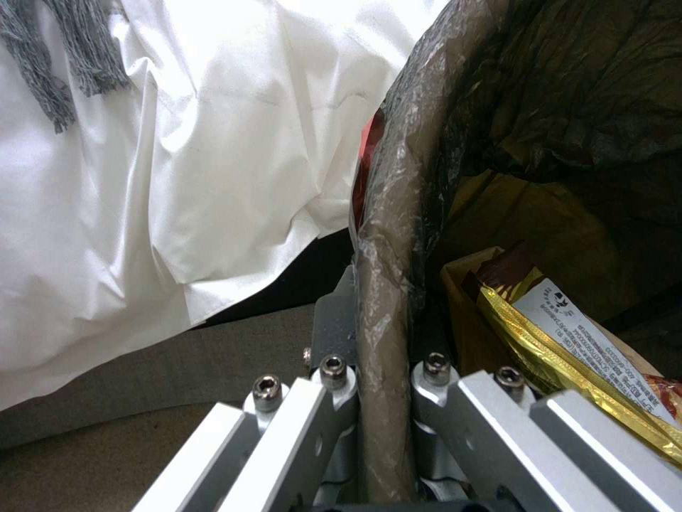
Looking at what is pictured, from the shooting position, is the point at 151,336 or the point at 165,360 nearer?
the point at 151,336

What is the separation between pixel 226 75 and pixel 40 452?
0.610 meters

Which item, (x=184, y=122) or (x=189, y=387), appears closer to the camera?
(x=184, y=122)

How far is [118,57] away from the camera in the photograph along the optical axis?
0.268 metres

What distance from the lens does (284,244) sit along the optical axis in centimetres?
30.1

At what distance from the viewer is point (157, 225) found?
26.8 centimetres

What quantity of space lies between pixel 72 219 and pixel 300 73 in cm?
22.5

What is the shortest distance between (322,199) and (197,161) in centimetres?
10.2

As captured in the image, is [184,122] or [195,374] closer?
[184,122]

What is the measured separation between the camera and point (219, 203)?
27.1cm

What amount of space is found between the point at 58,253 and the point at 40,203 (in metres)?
0.035

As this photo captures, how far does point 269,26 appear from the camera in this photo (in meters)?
0.261

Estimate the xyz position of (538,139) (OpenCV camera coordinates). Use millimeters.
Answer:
(105, -47, 183)

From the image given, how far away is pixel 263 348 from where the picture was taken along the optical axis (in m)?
0.496

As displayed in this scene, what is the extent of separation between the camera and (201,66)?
9.89 inches

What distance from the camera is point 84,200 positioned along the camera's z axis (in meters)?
0.302

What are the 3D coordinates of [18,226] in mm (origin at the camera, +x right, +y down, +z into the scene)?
(-278, -20, 295)
